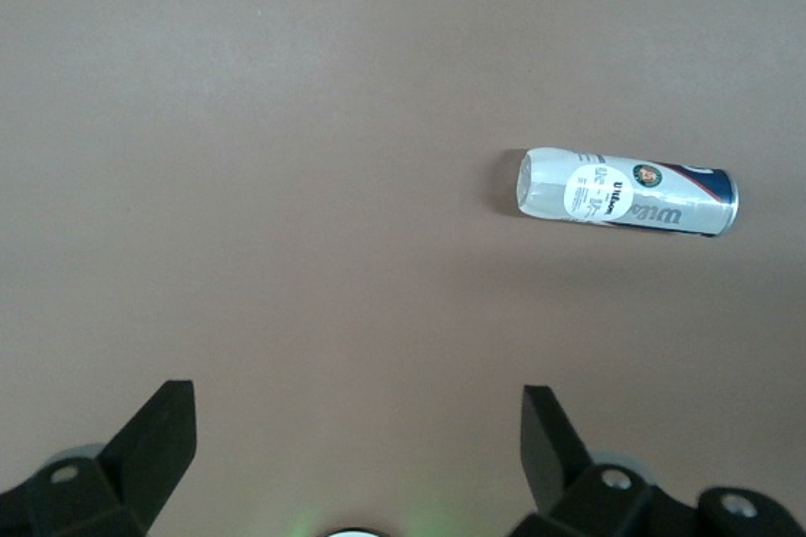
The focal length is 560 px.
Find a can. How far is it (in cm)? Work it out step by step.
Position in the image: (563, 185)
Edges: (519, 179), (738, 207)
Size in pixels = √((738 − 519)² + (207 − 179)²) = 221 px
Actual size ≈ 22.1 cm
Depth = focal length × actual size ÷ size in pixels = 560 × 22.1 ÷ 221 = 56.0 cm
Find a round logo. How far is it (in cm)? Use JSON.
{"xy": [649, 175], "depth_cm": 56.2}
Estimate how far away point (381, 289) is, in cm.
65.6
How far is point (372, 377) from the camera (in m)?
0.675
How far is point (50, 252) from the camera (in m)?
0.655
